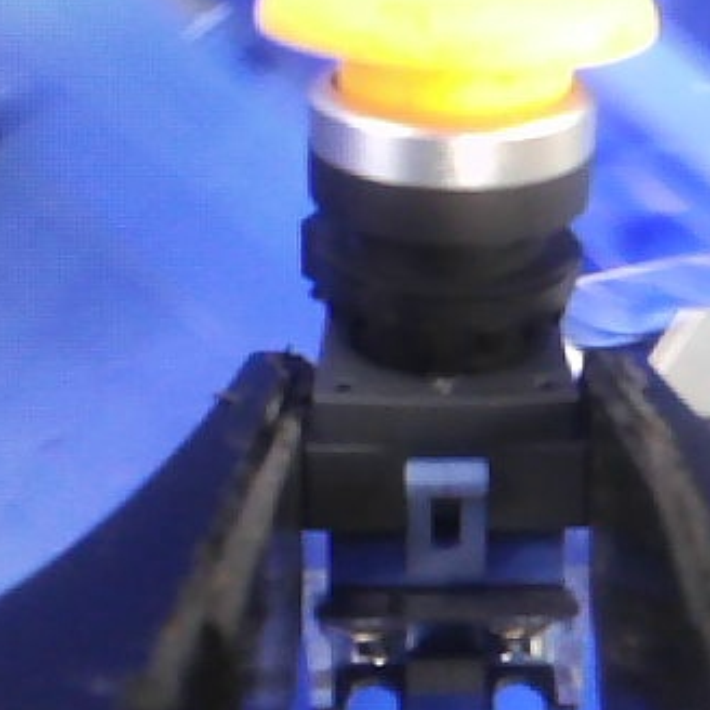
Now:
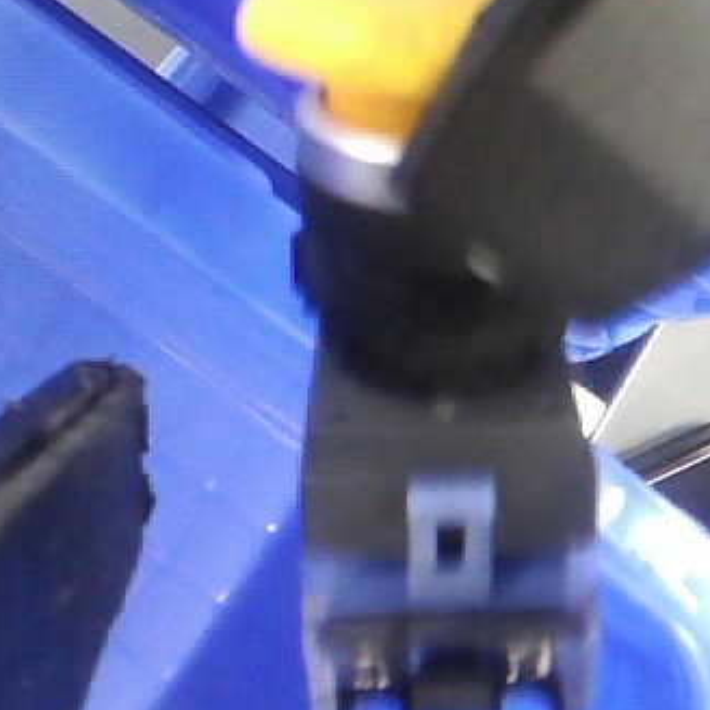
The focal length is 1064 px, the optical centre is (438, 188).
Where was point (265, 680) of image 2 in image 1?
hidden
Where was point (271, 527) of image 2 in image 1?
hidden
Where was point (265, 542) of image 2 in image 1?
hidden
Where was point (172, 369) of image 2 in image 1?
[199, 335]
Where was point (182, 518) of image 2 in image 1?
hidden
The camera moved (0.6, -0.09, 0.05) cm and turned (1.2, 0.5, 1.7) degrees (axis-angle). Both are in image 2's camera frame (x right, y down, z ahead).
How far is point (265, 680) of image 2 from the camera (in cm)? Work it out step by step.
In image 1: hidden, so can't triangulate
Estimated depth ≈ 27.9 cm
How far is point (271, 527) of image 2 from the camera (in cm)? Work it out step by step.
In image 1: hidden, so can't triangulate
Estimated depth ≈ 28.7 cm
